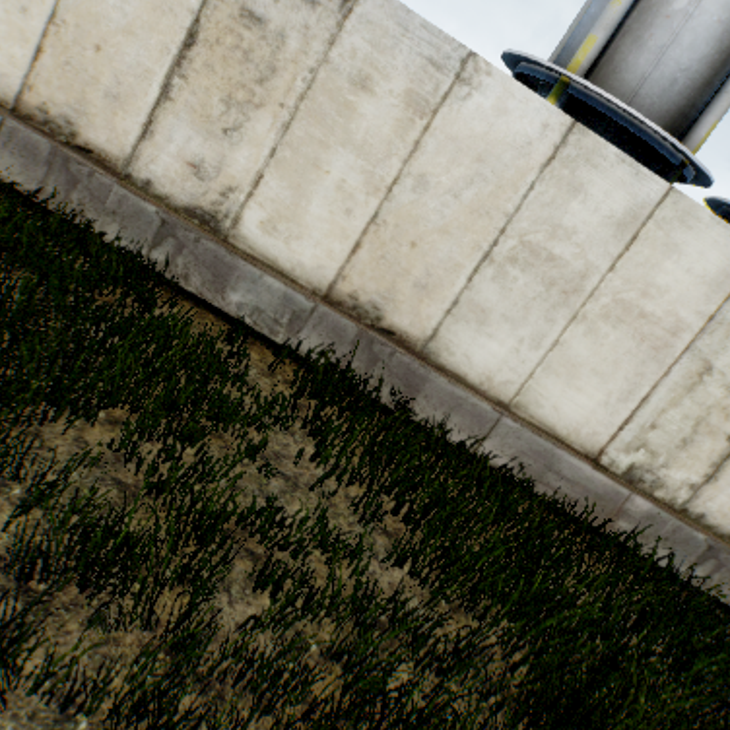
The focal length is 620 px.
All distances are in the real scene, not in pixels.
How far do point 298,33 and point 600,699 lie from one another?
6113 mm

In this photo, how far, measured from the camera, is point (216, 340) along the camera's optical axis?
20.2ft

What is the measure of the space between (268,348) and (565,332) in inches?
130

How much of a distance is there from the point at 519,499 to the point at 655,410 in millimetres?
2108

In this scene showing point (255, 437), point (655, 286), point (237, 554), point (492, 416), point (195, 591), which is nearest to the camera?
point (195, 591)

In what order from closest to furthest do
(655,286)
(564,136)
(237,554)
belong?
1. (237,554)
2. (564,136)
3. (655,286)

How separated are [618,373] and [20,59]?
7.04m

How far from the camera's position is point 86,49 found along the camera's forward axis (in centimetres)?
605

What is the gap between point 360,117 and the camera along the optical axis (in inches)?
238

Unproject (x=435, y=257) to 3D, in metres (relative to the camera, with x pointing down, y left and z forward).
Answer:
(-1.17, -0.77, 6.50)

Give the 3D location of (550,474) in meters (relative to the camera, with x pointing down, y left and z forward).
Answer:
(1.24, -2.18, 7.29)

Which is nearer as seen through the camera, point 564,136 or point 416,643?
point 416,643

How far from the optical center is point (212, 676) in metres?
3.54

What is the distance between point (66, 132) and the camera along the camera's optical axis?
251 inches

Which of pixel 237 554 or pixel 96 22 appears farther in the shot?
pixel 96 22

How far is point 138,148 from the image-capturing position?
6363 millimetres

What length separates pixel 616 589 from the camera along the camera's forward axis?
688 cm

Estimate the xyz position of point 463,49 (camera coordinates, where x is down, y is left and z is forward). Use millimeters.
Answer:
(-3068, -956, 5711)

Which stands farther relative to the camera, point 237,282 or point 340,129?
point 237,282

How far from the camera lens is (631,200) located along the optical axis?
6090 millimetres

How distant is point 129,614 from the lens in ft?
11.7

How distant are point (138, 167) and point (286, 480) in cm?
364

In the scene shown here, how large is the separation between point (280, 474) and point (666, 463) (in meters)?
4.58
